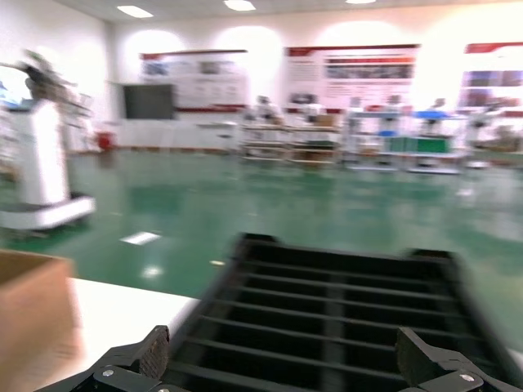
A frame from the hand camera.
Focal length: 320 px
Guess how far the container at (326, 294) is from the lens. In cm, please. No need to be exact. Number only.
45

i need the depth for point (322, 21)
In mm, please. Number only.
5757

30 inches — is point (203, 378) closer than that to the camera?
yep

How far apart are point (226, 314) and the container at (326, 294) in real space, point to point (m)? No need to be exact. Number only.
0.14

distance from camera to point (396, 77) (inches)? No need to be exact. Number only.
222

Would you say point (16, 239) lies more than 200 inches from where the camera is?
nope

